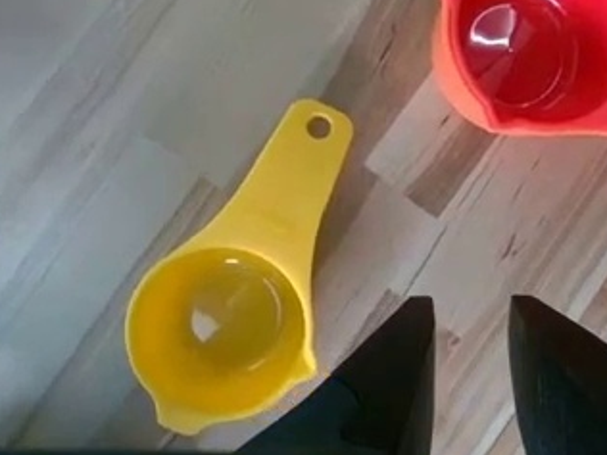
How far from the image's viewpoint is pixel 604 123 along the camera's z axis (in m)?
0.23

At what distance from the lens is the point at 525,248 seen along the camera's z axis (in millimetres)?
293

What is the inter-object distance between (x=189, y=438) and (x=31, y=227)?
118mm

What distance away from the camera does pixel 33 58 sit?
0.29m

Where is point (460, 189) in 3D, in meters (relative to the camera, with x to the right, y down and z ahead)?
(0.075, -0.019, 0.292)

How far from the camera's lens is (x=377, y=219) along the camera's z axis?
11.58 inches

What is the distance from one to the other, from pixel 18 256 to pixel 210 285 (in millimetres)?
86

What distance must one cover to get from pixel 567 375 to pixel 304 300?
0.617ft

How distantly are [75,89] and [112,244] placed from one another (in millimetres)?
70

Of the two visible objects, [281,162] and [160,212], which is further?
[160,212]

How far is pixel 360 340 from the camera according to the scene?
0.976 ft

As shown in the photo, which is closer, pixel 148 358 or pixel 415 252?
pixel 148 358

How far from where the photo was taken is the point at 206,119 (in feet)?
0.96

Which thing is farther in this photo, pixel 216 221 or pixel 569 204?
pixel 569 204

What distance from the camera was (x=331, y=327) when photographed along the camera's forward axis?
0.30 meters

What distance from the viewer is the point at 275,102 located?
29.3 centimetres

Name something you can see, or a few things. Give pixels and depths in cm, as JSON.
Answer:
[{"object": "yellow cup", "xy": [218, 313], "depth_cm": 29.3}]

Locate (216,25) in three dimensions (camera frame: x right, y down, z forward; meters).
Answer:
(-0.038, -0.091, 0.292)
